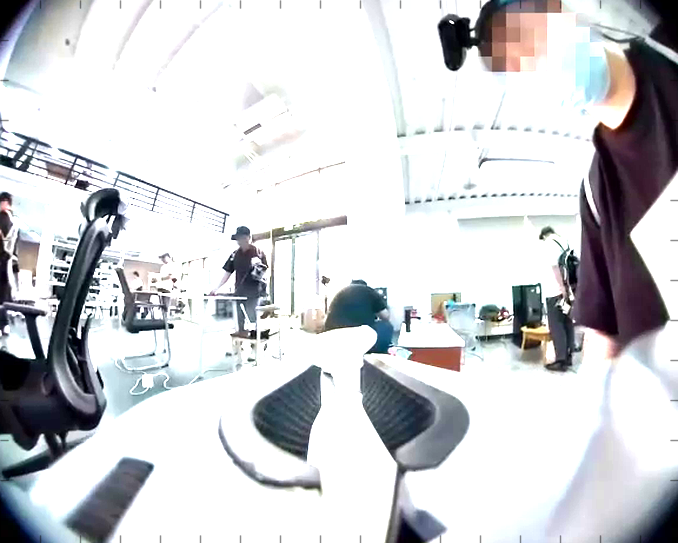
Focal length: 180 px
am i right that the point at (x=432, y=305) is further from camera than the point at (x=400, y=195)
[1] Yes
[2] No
[1]
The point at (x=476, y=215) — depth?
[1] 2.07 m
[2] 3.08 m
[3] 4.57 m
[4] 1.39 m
[2]
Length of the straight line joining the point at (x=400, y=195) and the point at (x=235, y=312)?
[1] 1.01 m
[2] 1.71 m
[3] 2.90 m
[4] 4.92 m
[3]
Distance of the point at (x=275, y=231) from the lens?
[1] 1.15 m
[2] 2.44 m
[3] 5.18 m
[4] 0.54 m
[3]
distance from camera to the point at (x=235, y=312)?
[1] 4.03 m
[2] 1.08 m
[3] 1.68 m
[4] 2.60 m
[3]
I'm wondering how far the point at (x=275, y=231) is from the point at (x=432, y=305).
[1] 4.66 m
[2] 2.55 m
[1]
